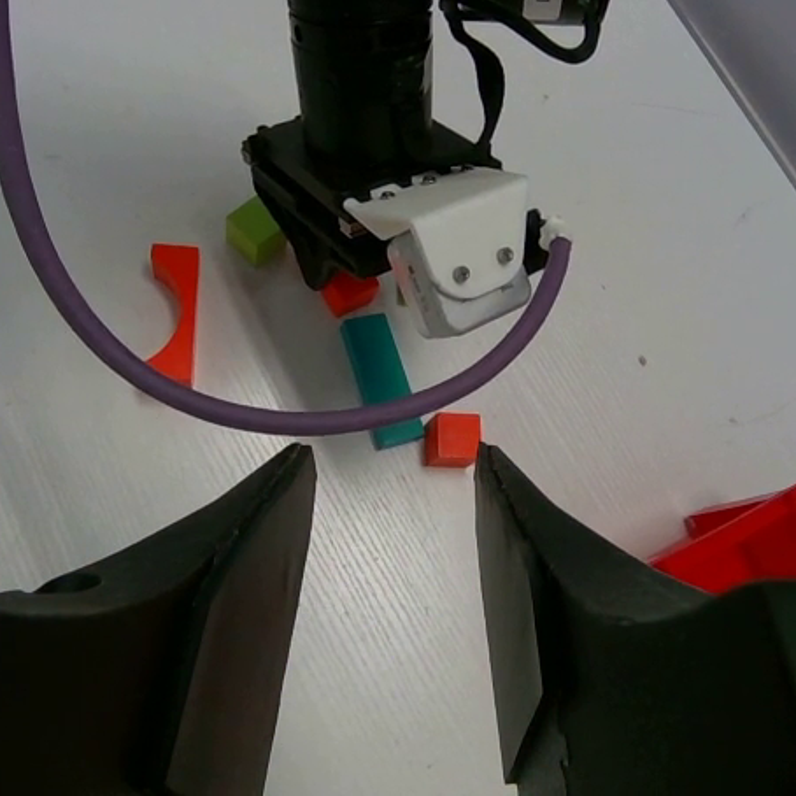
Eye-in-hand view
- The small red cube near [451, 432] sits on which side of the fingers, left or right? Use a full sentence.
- From the hand's current position, the small red cube near [451, 432] is to the right.
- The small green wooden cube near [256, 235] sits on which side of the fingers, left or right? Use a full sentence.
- From the hand's current position, the small green wooden cube near [256, 235] is to the left.
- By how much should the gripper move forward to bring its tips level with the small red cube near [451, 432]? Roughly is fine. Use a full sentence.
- Projected onto the approach axis, the distance from the fingertips to the small red cube near [451, 432] comes to 13 cm.
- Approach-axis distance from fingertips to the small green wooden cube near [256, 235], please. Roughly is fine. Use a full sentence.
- The forward distance from the fingertips along the tool axis to the small green wooden cube near [256, 235] is 22 cm.
